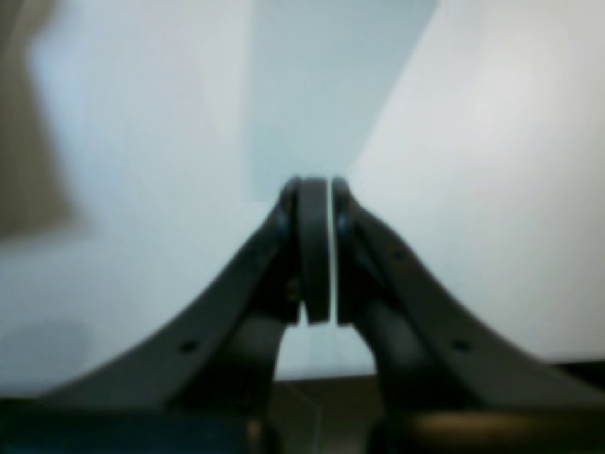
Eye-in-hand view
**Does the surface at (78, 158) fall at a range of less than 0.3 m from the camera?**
Yes.

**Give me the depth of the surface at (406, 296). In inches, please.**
Approximately 2.6 in.

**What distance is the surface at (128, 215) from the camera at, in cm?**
Approximately 19.8 cm.

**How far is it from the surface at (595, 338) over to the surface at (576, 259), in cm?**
Approximately 7.4 cm.

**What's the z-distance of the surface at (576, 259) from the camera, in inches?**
Approximately 11.5 in.

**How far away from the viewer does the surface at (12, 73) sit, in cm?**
Approximately 18.9 cm.

